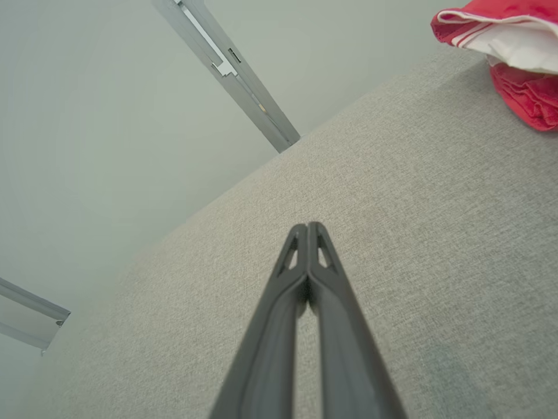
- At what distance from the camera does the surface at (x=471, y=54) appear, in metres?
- The depth is 0.294 metres.
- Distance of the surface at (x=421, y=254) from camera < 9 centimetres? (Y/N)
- N
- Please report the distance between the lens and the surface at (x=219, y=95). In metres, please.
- Estimated at 0.687 metres.
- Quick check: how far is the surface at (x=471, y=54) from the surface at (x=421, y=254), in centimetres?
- I get 25.6 centimetres.
